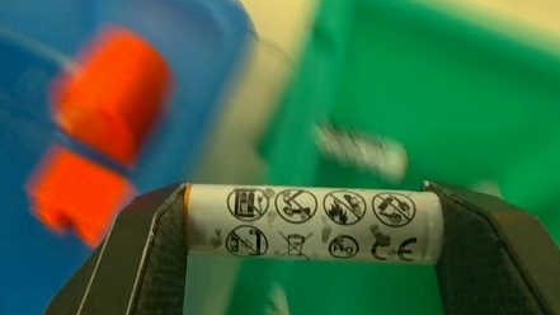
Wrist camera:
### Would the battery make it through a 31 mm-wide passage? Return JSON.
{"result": true}

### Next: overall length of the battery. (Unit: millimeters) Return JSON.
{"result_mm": 46}

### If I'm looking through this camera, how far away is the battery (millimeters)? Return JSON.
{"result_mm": 92}

